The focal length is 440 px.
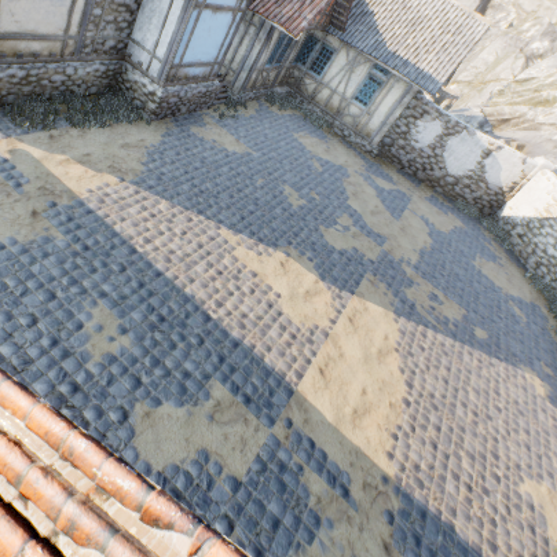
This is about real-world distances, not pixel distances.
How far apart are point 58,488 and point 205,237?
853 centimetres

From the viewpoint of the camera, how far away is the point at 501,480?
9713mm

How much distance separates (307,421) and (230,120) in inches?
430

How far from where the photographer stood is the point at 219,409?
729cm

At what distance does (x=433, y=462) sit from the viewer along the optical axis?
29.7 ft

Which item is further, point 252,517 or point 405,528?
point 405,528

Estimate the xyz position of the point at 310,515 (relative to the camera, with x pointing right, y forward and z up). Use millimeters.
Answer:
(374, 7014, -3335)

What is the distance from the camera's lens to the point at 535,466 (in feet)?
34.7

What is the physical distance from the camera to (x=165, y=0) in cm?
1067

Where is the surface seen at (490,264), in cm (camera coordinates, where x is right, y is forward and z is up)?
(754, 1739, 67)

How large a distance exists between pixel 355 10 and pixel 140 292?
16.3 metres

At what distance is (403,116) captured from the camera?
62.1ft

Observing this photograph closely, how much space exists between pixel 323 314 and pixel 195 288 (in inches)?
123

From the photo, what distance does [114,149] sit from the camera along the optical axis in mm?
10435

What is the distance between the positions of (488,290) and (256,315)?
9.74m

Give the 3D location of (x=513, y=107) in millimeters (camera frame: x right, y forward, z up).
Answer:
(14561, 28792, 10920)

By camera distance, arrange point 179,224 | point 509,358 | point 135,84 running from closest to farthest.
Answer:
point 179,224
point 135,84
point 509,358

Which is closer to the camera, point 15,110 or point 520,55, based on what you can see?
point 15,110

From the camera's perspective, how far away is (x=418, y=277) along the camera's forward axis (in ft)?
45.6

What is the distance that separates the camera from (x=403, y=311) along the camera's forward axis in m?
12.1

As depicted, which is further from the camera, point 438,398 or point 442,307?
point 442,307

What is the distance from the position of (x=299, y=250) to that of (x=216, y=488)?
6406 mm

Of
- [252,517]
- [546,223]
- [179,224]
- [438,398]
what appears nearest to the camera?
[252,517]
